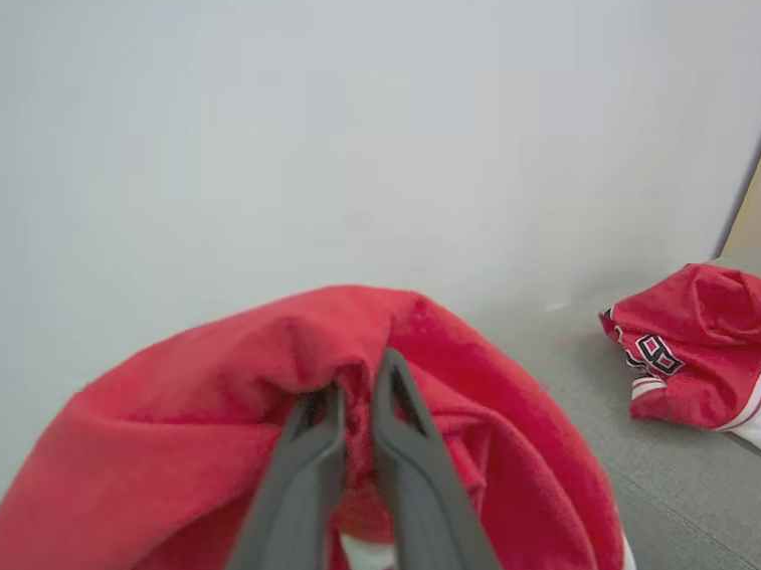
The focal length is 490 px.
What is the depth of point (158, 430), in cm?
9.3
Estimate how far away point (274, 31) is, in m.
0.538
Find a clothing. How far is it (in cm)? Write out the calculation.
Position in the image: (705, 332)
Endpoints: (700, 427), (739, 271)
Apparent size = sqrt((739 - 700)**2 + (427 - 271)**2) = 161 px
Real size ~ 15.1 cm
Depth = focal length * real size / apparent size = 490 * 15.1 / 161 = 46.0 cm
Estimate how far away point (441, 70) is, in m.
0.679
